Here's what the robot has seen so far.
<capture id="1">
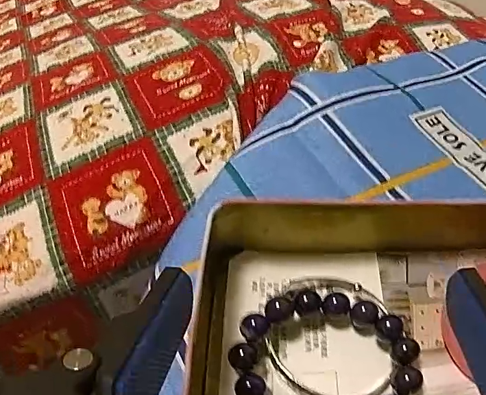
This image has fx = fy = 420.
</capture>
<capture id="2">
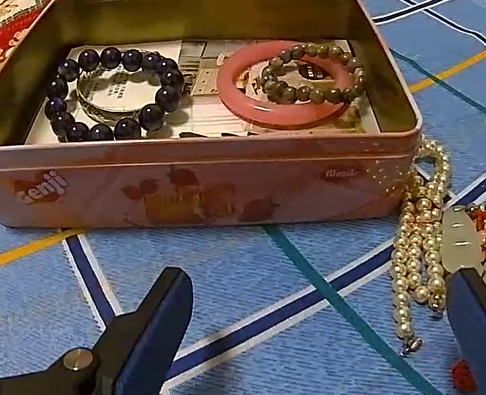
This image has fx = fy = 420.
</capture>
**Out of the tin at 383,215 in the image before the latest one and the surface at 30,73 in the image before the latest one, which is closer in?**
The tin at 383,215 in the image before the latest one

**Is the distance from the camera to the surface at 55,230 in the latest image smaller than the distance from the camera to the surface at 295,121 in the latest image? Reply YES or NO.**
YES

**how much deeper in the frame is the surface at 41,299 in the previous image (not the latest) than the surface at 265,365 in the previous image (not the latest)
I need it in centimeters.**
8.4 centimeters

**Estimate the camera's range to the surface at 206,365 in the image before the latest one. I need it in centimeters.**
17.2 centimeters

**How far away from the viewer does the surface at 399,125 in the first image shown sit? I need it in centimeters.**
28.7 centimeters

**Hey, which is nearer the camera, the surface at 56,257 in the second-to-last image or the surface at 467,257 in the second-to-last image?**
The surface at 467,257 in the second-to-last image

